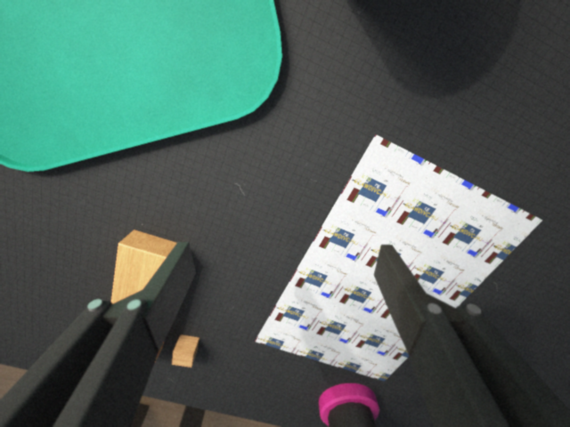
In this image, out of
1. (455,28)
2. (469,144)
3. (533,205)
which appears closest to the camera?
(455,28)

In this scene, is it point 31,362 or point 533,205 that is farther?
point 31,362

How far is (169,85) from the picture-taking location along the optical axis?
0.682 ft

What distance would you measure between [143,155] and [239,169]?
0.09 meters

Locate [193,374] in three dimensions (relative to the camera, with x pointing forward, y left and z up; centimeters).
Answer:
(36.8, 13.5, -23.8)

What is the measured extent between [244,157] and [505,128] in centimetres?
24.0

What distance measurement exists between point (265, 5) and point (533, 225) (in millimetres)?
337

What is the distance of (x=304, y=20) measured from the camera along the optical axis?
0.19m

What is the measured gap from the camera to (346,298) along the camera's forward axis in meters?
0.31

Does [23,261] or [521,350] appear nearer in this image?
[23,261]

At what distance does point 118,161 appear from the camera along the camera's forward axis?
0.777 ft

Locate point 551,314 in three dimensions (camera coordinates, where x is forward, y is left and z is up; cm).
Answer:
(32.2, -34.4, -13.0)

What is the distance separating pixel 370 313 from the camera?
0.32 m

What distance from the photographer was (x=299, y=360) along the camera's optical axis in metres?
0.36

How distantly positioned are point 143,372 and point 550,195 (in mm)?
369

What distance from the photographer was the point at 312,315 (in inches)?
12.59

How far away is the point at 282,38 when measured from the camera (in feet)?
0.65
